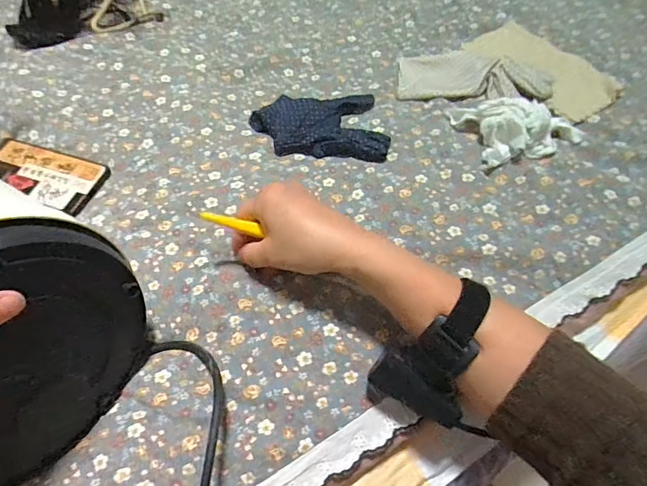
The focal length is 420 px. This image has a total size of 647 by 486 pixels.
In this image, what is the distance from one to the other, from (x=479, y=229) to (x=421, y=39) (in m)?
0.339

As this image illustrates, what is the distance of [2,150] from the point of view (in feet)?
1.708

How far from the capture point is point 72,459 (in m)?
0.332

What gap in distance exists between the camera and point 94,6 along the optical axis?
69.9 centimetres

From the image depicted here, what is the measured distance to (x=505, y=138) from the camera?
17.73 inches

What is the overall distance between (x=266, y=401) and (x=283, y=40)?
19.92 inches

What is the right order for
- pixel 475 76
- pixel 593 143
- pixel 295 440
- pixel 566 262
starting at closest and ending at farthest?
1. pixel 295 440
2. pixel 566 262
3. pixel 593 143
4. pixel 475 76

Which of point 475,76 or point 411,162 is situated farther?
point 475,76

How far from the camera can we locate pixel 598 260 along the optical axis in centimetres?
39.5

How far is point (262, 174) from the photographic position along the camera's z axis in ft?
1.513

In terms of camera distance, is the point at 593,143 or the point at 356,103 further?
the point at 356,103

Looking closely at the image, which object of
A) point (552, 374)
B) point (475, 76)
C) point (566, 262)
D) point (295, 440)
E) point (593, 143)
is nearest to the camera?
point (552, 374)

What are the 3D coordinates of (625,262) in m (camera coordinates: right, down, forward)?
(0.286, 0.019, 0.401)

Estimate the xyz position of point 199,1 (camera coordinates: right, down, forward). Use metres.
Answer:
(-0.209, -0.409, 0.715)

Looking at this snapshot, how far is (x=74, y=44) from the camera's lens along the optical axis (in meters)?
0.632

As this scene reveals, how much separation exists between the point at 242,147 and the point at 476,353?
34.1cm

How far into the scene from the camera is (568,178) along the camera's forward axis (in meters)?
0.435

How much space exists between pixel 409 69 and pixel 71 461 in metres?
0.557

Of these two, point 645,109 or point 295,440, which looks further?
point 645,109

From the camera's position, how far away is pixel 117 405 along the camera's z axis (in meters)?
0.357

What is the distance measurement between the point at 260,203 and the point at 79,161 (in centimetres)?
28.3

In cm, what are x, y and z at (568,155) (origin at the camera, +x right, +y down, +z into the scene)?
(26.0, -9.3, 44.9)

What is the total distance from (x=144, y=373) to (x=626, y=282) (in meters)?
0.452
